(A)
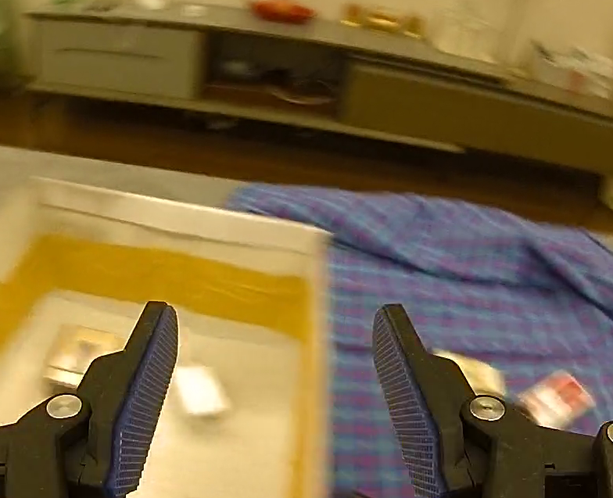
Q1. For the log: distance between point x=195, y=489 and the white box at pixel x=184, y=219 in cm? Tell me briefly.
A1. Straight line: 18.2 centimeters.

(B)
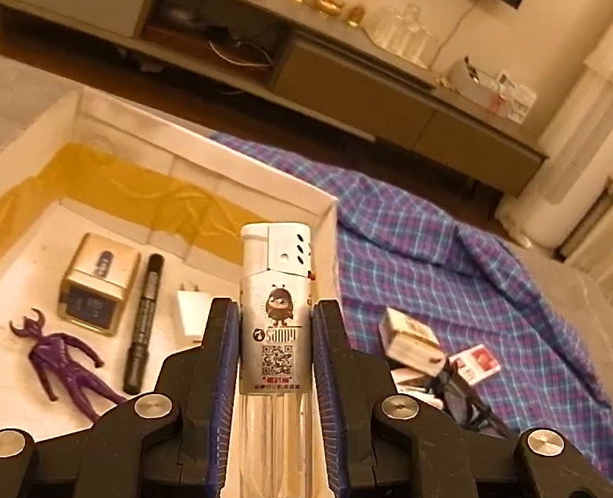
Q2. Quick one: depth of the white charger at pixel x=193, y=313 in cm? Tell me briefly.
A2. Looks like 35.5 centimeters.

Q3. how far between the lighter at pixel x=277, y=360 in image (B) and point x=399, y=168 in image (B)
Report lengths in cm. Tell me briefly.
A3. Around 188.3 centimeters, point to point.

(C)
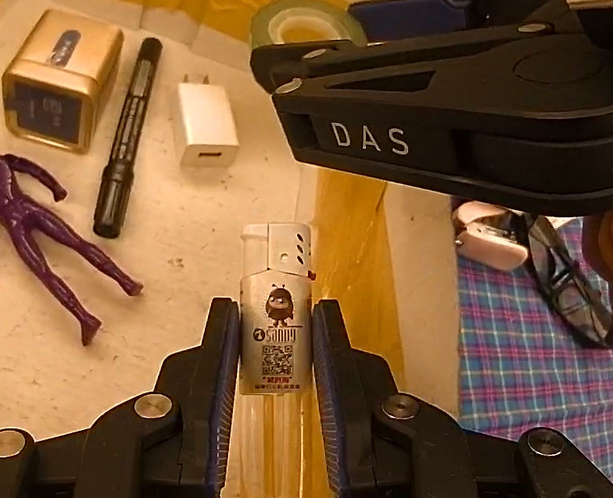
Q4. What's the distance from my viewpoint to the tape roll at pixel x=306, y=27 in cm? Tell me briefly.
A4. About 18.0 centimeters.

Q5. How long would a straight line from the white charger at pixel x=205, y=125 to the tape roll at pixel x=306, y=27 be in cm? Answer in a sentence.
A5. They're about 8.2 centimeters apart.

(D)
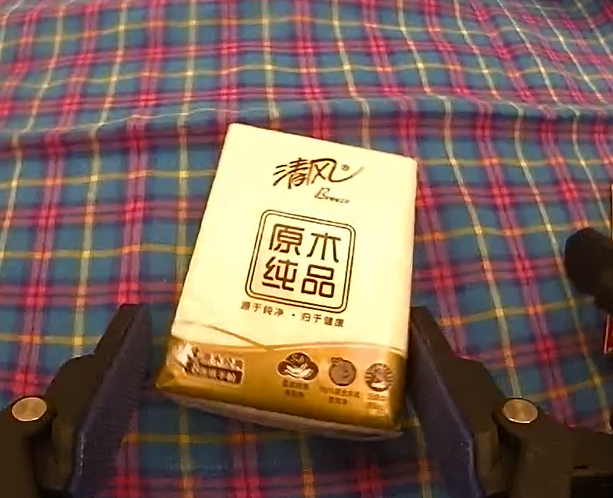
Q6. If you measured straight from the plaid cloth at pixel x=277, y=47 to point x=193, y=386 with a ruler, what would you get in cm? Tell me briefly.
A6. Close to 13.3 centimeters.

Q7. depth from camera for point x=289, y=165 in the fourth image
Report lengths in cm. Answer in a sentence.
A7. The camera is 12.1 centimeters from point x=289, y=165 in the fourth image.

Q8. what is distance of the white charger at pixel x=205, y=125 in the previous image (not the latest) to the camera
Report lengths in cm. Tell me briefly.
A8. 23.7 centimeters from the camera.

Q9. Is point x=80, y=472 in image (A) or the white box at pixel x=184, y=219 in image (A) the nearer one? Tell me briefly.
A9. Going with point x=80, y=472 in image (A).

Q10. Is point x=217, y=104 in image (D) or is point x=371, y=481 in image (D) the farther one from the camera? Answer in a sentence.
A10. That would be point x=217, y=104 in image (D).

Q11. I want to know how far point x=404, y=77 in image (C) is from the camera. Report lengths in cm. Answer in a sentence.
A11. Its depth is about 9.0 centimeters.

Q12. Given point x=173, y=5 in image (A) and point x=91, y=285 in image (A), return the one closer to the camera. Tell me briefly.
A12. Should be point x=91, y=285 in image (A).

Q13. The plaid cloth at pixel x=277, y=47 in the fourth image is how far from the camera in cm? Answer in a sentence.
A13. It's about 17.5 centimeters away.

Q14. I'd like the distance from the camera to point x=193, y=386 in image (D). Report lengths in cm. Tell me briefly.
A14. 9.8 centimeters, roughly.

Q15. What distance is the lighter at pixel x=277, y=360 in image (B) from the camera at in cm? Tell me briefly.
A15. Looks like 12.1 centimeters.

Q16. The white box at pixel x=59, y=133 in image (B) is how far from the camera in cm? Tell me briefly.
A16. Maybe 31.6 centimeters.

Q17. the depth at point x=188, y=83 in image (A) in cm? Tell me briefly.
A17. 146.6 centimeters.

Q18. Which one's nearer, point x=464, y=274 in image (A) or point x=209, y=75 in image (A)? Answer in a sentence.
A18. Point x=464, y=274 in image (A) is closest.

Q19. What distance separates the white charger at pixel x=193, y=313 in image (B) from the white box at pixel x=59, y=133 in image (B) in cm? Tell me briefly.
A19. 16.9 centimeters or so.

